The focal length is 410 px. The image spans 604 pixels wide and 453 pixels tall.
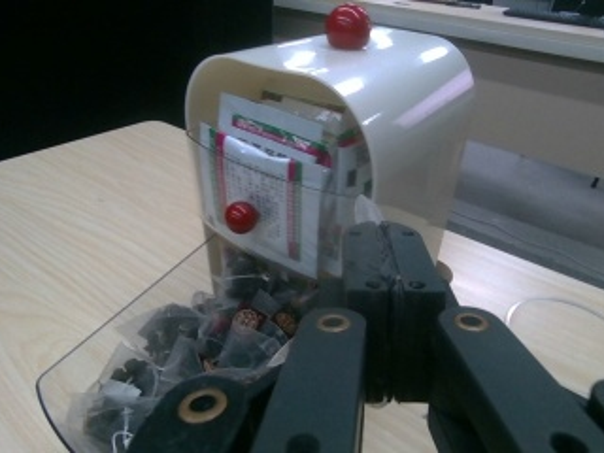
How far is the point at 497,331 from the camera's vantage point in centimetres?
6.7

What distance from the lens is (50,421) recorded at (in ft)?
0.69

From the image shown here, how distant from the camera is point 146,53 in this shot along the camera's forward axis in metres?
1.12

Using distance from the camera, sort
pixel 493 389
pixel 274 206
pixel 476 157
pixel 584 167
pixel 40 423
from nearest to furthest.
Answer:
pixel 493 389 → pixel 274 206 → pixel 40 423 → pixel 584 167 → pixel 476 157

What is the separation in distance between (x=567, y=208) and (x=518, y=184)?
0.26 m

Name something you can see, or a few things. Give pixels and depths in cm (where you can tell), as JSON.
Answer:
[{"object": "clear drawer", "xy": [119, 348]}, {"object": "tea sachets", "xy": [223, 331], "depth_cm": 25.8}]

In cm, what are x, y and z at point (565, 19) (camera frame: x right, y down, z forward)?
(93.2, -73.4, 136.4)

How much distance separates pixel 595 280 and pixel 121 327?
1.62 m

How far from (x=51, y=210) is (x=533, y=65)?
4.661ft

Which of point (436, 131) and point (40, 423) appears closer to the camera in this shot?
point (436, 131)

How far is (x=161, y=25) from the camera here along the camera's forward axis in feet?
3.69

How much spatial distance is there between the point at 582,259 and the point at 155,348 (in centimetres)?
166.7

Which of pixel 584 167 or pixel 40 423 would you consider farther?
pixel 584 167

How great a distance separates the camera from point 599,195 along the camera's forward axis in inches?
72.31

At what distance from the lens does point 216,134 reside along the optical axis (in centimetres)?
22.0

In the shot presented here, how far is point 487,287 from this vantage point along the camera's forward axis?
377 mm

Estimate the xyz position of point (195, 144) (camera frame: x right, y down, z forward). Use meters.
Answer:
(-0.059, -0.046, 0.236)

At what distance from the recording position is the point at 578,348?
31.8 centimetres
